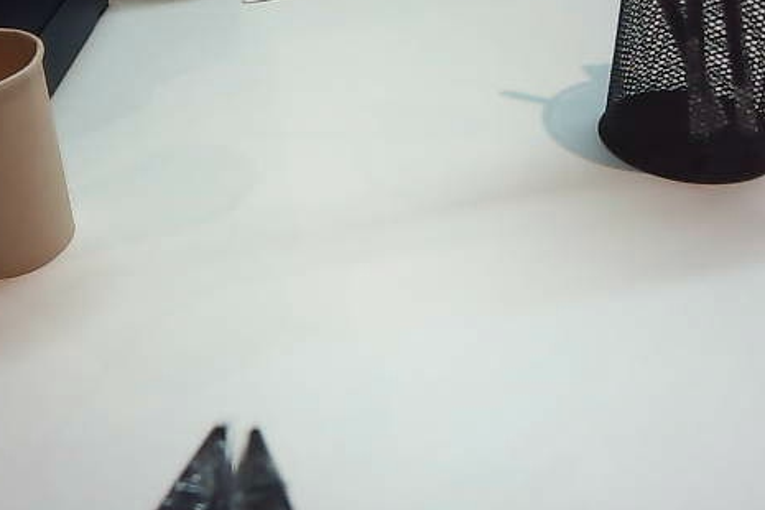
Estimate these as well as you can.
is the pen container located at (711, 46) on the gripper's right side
yes
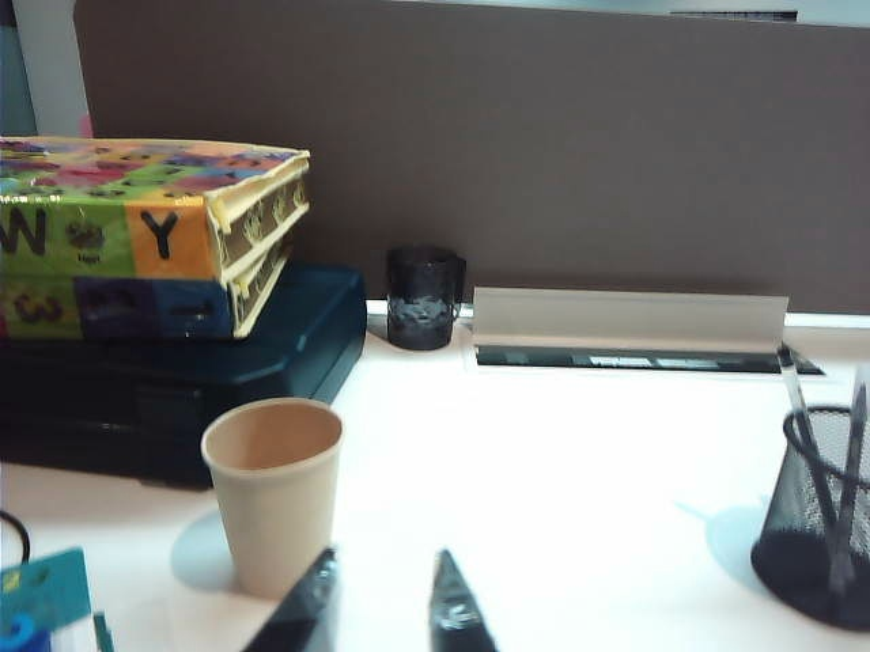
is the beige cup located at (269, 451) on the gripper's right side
no
